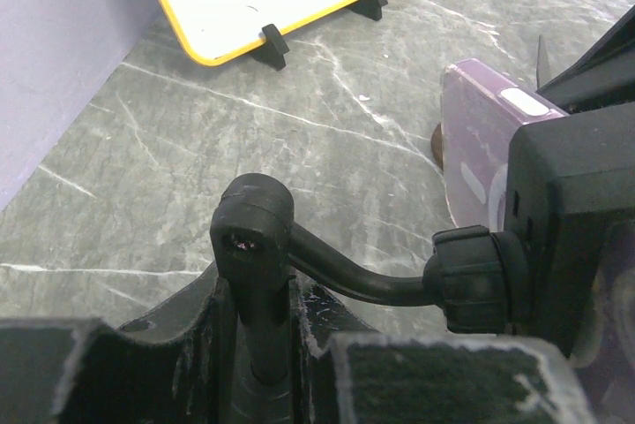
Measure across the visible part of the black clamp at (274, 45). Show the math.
True span ~ 3.4 cm
Opposite edges: (265, 64), (280, 33)
Span in the image = sqrt((280 - 265)**2 + (64 - 33)**2) = 34 px
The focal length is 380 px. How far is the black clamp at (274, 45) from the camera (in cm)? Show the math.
Depth = focal length * true span / span in the image = 380 * 3.4 / 34 = 38.0 cm
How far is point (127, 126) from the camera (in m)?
0.334
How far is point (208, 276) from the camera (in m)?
0.111
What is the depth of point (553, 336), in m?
0.083
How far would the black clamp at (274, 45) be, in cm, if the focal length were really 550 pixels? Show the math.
Depth = focal length * true span / span in the image = 550 * 3.4 / 34 = 55.0 cm
